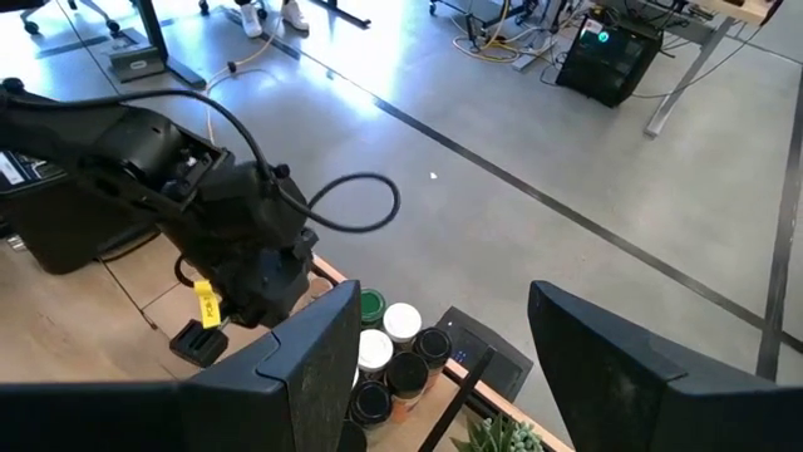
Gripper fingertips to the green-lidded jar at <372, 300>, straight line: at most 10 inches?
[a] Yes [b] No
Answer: b
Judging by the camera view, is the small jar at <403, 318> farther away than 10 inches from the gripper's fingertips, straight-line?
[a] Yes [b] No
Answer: a
